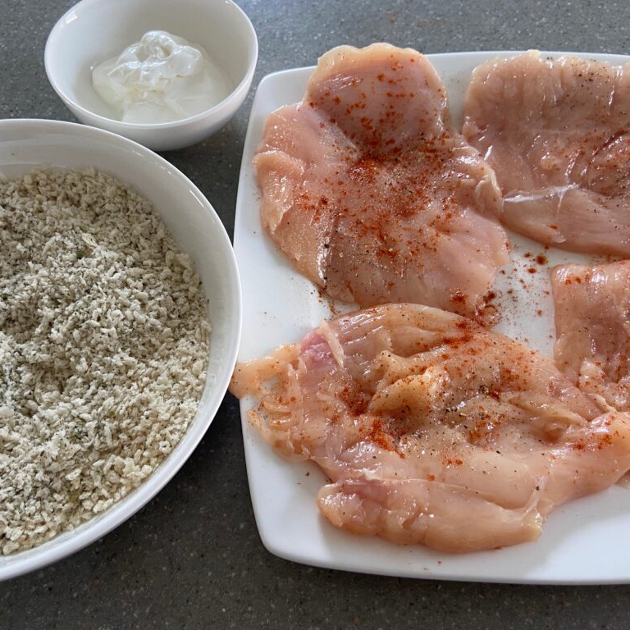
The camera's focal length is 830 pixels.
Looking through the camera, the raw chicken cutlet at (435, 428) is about 38cm away.
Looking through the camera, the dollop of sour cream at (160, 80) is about 45cm away.
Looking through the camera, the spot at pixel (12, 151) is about 41cm away.
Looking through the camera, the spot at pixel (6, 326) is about 38cm away.
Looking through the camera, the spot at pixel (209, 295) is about 40cm away.
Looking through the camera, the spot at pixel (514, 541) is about 35cm away.
